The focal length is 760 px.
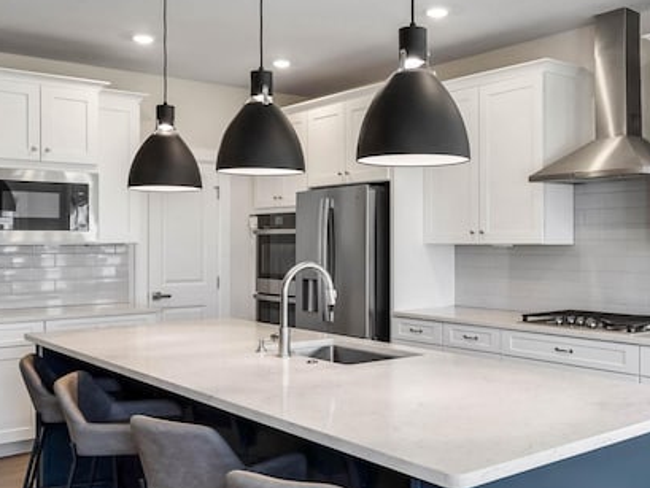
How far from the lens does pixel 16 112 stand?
5007 mm

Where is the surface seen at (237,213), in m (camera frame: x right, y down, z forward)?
(-0.73, -0.25, 6.48)

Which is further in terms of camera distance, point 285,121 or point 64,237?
point 64,237

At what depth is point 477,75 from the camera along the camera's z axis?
4.65 m

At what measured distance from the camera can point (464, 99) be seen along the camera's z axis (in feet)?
15.6

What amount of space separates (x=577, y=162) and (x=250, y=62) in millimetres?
2597

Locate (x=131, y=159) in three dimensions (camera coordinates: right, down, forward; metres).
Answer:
(-1.37, -0.60, 5.57)

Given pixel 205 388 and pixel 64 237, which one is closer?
pixel 205 388

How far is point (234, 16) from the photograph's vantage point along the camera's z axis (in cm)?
446

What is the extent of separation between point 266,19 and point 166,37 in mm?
618

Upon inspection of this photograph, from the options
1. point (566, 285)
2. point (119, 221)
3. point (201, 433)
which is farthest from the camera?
point (119, 221)

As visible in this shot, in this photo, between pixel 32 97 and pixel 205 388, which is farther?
pixel 32 97

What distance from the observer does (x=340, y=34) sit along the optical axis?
4799 millimetres

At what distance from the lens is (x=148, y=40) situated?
197 inches

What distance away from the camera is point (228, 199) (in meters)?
6.41

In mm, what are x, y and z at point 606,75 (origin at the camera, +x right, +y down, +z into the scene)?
(1563, -939, 4117)

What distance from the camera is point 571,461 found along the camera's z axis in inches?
70.7

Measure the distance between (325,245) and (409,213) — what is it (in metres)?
0.64

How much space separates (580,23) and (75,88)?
3.26 m

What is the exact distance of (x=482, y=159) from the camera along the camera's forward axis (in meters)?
4.66

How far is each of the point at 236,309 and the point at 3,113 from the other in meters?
2.37

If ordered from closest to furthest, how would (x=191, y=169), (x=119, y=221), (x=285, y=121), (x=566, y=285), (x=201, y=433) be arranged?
(x=201, y=433) → (x=285, y=121) → (x=191, y=169) → (x=566, y=285) → (x=119, y=221)

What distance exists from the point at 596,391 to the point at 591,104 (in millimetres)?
2617
